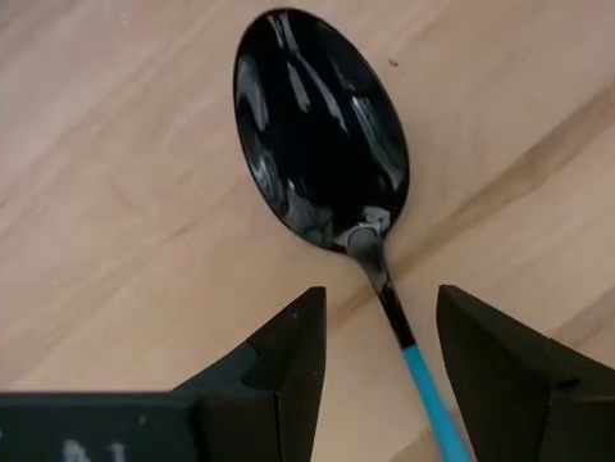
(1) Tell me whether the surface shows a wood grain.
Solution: Yes, it does.
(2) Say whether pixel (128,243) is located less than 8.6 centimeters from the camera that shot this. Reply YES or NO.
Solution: NO
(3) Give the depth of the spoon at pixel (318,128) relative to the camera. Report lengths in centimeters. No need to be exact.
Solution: roughly 10 centimeters
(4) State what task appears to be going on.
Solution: The gripper seems to be getting ready to pick up a spoon by its handle.
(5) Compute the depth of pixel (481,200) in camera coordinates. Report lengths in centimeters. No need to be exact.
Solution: roughly 11 centimeters
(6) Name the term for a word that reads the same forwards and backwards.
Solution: A palindrome
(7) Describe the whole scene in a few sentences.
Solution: A glossy black spoon with a blue section on its handle lies diagonally on a light wooden surface. Two dark gripper fingers reach in from the bottom of the view, on either side of the handle.
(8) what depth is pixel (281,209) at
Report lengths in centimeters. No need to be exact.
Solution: roughly 11 centimeters
